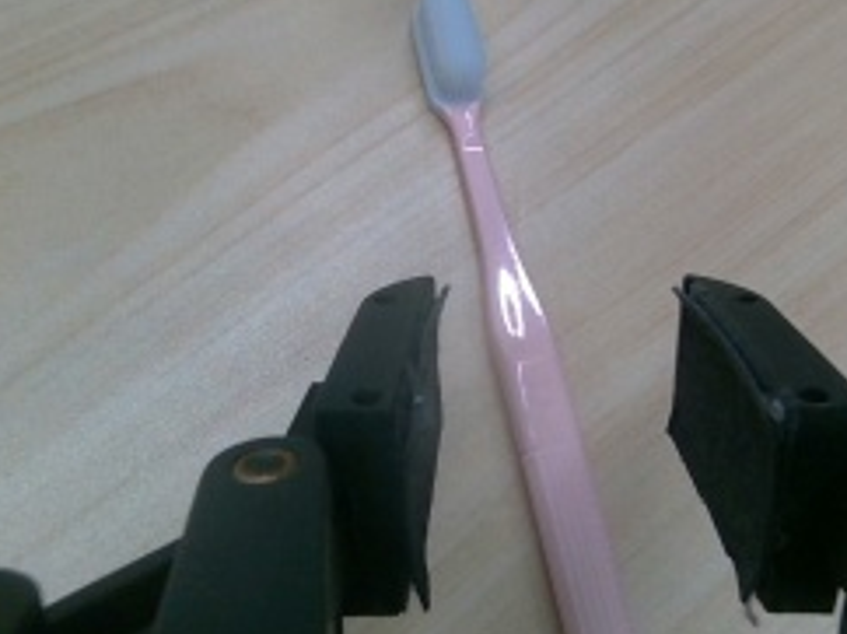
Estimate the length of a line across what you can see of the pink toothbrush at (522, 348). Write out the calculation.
Physical size ≈ 1.2 cm
Endpoints: (496, 355), (550, 341)
Size in the image = √((550 - 496)² + (355 - 341)²) = 56 px
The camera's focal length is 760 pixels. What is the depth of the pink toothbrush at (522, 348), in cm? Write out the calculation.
Depth = focal length · physical size / size in the image = 760 · 1.2 / 56 = 16.3 cm
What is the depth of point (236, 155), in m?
0.158
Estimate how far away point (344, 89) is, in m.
0.167
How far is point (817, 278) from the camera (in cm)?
17.5
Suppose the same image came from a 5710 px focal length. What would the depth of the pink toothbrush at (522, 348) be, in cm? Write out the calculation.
Depth = focal length · physical size / size in the image = 5710 · 1.2 / 56 = 122.4 cm
